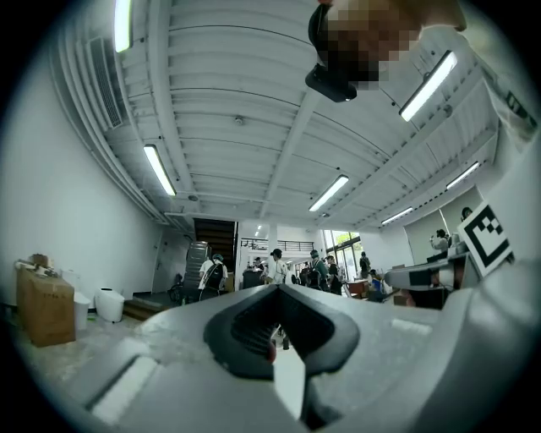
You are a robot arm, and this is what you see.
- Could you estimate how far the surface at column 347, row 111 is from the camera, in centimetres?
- 116.4 centimetres
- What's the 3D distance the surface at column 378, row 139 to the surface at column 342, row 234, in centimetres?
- 532.6 centimetres
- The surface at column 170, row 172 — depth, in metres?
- 1.911 metres
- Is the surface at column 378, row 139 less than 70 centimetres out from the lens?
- Nope
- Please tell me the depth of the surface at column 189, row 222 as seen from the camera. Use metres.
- 3.365 metres
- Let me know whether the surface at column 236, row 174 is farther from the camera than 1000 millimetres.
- Yep
